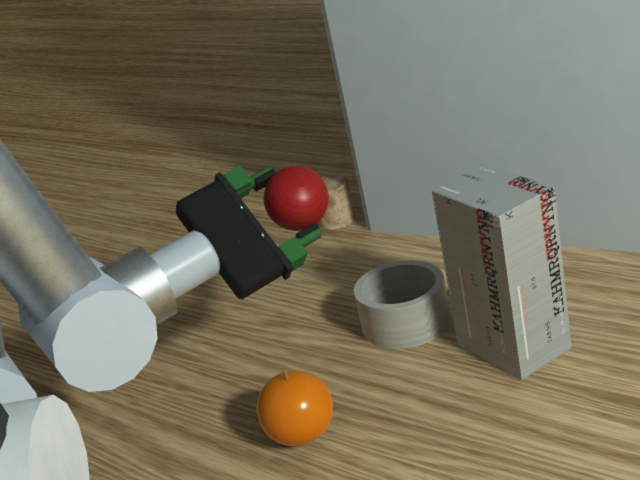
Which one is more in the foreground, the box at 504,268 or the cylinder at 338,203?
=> the box
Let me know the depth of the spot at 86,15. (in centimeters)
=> 269.2 centimetres
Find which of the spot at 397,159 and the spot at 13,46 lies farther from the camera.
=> the spot at 13,46
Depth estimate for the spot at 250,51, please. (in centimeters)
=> 204.1 centimetres
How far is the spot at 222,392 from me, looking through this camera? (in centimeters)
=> 97.9 centimetres
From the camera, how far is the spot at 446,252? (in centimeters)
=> 91.2 centimetres
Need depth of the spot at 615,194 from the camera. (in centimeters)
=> 102.8 centimetres
